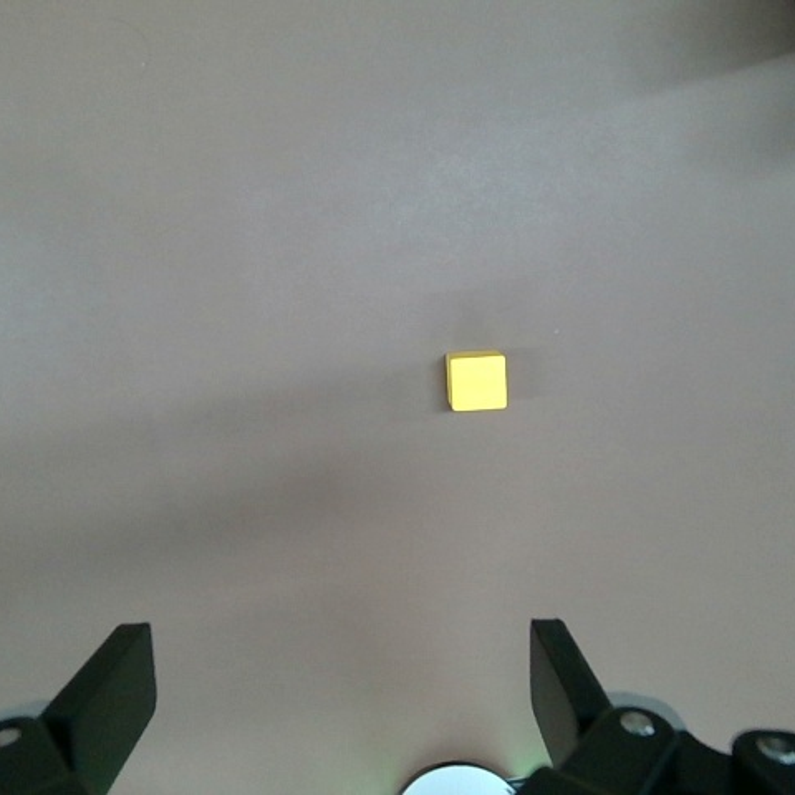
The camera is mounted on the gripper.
Up-down offset from the TCP line to the small bright-yellow cube, per the wrist camera? Give it in mm. Answer: 35mm up
In this picture, the small bright-yellow cube is left of the gripper or right? Answer: right
Project the fingertip-to-small bright-yellow cube vector onto the approach axis: how long is it? Give it in mm. Answer: 428mm
